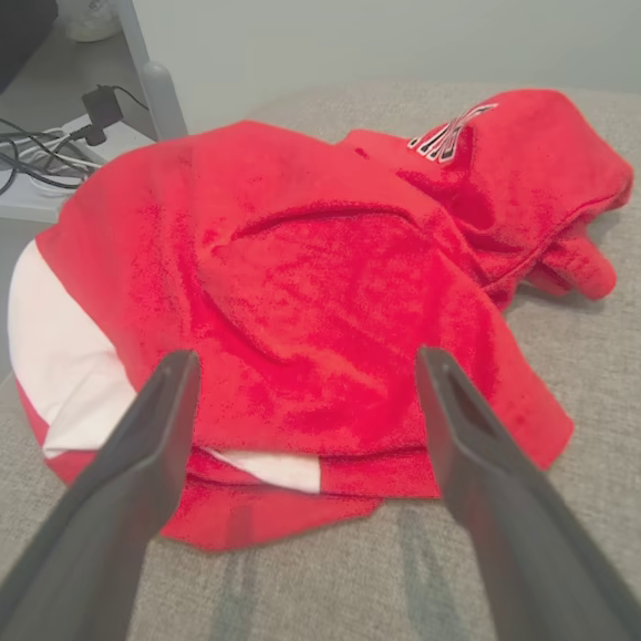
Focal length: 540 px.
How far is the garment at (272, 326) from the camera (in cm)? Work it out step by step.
Real size ~ 21.6 cm
Endpoints: (21, 390), (593, 245)
Size in the image = sqrt((593 - 21)**2 + (390 - 245)**2) = 590 px
Distance from the camera = focal length * real size / size in the image = 540 * 21.6 / 590 = 19.8 cm
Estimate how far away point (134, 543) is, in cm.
7.5
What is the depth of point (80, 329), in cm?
22.4
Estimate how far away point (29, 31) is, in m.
1.501
